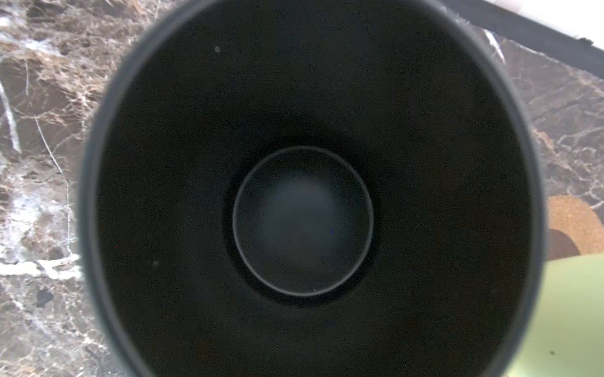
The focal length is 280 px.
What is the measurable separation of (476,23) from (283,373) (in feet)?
0.670

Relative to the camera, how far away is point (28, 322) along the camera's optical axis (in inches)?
5.42

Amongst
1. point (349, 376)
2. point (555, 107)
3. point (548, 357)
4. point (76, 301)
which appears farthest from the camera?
point (555, 107)

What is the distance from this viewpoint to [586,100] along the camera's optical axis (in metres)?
0.163

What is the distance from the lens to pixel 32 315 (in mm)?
138

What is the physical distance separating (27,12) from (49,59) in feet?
0.091

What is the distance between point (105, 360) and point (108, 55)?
0.149 m

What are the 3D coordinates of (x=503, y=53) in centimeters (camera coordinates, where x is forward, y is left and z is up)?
(16.6, -12.2, 7.6)

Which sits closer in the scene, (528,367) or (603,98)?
(528,367)

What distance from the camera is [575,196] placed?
15.4 centimetres

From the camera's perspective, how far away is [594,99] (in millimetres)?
164

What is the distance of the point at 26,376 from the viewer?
0.440ft

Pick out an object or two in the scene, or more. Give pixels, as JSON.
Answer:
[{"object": "black cup", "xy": [305, 214]}]

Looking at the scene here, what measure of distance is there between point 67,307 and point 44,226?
1.59 inches

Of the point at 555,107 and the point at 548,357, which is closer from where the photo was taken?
the point at 548,357

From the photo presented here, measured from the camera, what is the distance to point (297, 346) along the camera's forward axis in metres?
0.080

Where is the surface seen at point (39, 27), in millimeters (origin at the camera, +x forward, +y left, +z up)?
(159, 140, 80)

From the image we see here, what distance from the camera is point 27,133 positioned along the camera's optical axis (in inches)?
5.95
